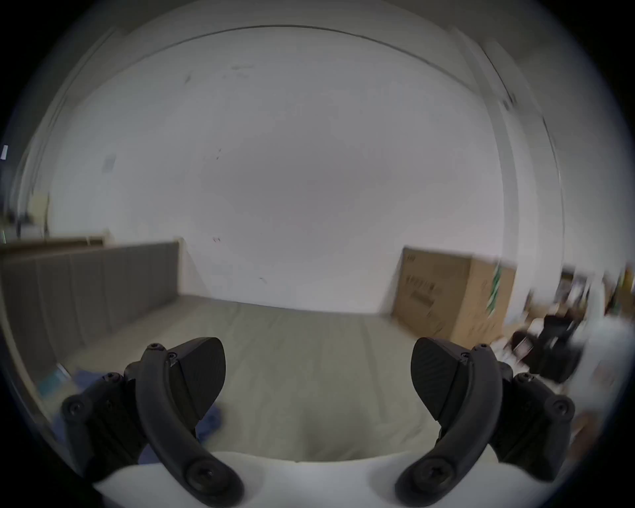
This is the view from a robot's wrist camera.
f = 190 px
Along the camera's viewing axis, the surface at (302, 147) is 109.5 cm out.
The surface at (318, 121) and the surface at (256, 311) sit about 130.1 cm from each other.
Seen from the camera, the surface at (460, 162) lies at a depth of 121.4 cm.
